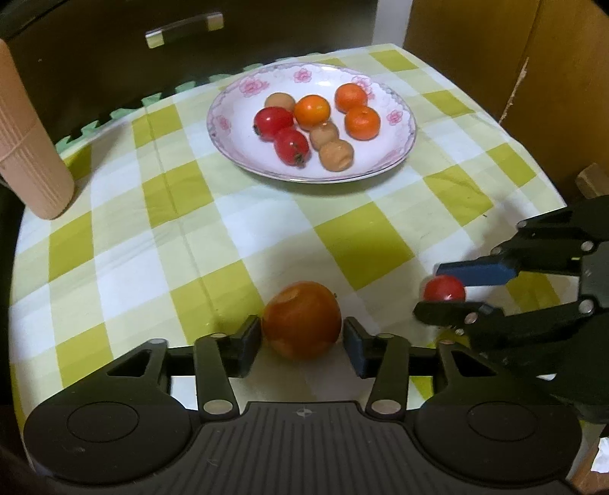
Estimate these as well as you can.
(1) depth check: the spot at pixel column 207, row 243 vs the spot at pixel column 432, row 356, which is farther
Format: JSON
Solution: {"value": "spot at pixel column 207, row 243"}
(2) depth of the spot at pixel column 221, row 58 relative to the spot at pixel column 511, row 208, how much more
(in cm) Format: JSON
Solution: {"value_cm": 6.5}
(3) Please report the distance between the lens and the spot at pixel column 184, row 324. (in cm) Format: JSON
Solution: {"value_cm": 16.9}
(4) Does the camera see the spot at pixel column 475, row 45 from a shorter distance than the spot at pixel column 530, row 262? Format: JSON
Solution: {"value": false}
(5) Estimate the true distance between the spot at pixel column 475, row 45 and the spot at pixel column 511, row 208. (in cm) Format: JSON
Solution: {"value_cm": 66.3}
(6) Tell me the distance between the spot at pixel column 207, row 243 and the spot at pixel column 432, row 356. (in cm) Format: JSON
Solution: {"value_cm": 16.3}
